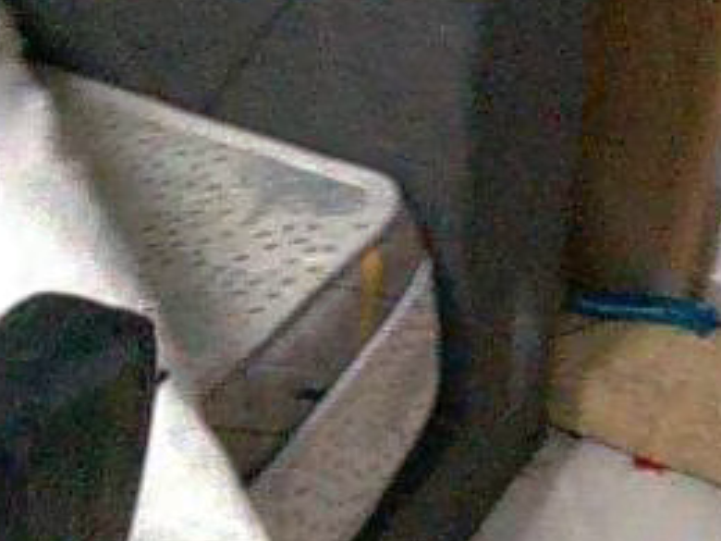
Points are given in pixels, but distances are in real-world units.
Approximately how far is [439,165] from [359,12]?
0.123 m

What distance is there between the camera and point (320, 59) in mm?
822

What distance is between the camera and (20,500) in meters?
0.073

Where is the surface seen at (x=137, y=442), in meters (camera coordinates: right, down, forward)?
(-0.019, 0.015, 0.101)

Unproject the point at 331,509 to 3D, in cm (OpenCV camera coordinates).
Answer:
(-1.8, 15.6, 73.8)

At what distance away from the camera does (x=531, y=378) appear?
1020 mm

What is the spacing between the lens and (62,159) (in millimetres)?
620

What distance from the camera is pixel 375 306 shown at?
752 millimetres

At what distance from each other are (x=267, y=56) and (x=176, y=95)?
11.2cm

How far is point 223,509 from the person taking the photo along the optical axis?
1.798ft

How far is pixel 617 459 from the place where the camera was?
1120 mm

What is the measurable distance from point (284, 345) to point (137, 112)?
294 millimetres

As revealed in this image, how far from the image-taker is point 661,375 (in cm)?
109.2

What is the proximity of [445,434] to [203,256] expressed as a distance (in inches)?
10.25

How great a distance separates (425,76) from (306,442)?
10.45 inches

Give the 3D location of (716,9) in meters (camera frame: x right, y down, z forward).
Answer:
(0.319, -0.233, 0.980)

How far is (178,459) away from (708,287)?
2.522ft

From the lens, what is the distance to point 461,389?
893 millimetres
